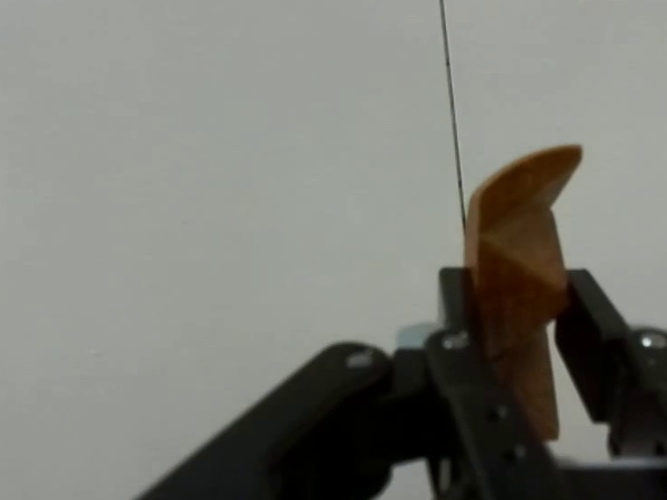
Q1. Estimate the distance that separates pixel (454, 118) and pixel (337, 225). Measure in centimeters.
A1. 7.5 centimeters.

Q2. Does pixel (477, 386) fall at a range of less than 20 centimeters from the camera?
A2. Yes.

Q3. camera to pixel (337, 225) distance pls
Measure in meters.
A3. 0.320 meters.

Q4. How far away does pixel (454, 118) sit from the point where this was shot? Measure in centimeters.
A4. 30.2 centimeters.

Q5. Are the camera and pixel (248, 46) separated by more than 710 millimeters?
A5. No.

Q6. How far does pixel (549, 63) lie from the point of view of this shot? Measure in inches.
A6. 11.3 inches.

